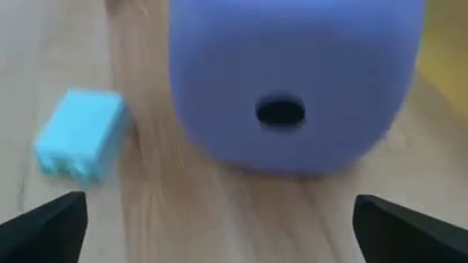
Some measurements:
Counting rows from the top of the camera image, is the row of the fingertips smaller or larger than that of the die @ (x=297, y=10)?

larger

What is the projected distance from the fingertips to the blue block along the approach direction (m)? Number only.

0.059

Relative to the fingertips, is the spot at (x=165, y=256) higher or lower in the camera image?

lower

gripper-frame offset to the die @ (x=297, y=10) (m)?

right 0.020, up 0.055, forward 0.014

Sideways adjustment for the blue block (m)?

left 0.060

